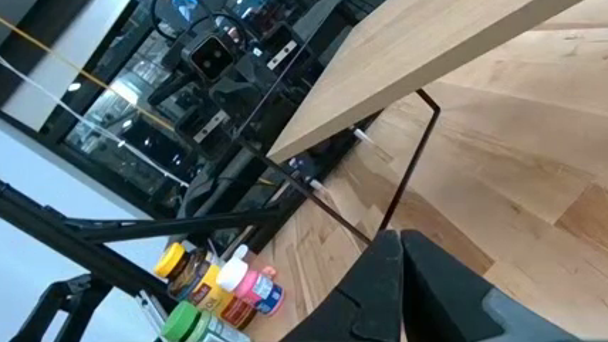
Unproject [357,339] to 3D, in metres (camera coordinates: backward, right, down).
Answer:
(-0.058, 0.007, 0.022)

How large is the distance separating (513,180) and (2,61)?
3.27 metres

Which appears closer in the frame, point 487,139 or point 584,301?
point 584,301

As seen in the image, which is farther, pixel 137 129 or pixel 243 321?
pixel 137 129

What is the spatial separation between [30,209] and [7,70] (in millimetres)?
2652

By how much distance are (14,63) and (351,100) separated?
3195 mm

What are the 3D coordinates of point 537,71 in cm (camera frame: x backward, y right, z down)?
(-42.4, 22.7, -9.7)

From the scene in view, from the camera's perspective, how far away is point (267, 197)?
94.7 cm

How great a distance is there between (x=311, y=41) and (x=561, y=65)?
2.553 ft

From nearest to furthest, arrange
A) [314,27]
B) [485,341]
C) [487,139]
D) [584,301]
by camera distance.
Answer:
1. [485,341]
2. [584,301]
3. [487,139]
4. [314,27]

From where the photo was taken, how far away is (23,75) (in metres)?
2.94

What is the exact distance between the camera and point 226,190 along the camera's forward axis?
1.16m

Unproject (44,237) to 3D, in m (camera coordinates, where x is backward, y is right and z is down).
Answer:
(-0.745, -0.385, 0.100)

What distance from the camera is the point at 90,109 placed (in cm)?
303.3

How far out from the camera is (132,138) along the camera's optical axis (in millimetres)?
3087

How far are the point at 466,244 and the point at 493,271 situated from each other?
0.143ft

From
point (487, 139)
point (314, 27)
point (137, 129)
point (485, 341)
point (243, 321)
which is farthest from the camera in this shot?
point (137, 129)

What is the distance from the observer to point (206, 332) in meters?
0.54

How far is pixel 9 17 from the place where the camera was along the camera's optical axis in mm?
2929

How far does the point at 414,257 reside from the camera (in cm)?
8.7

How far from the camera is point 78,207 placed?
9.195 ft

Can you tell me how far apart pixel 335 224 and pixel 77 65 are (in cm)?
287.9
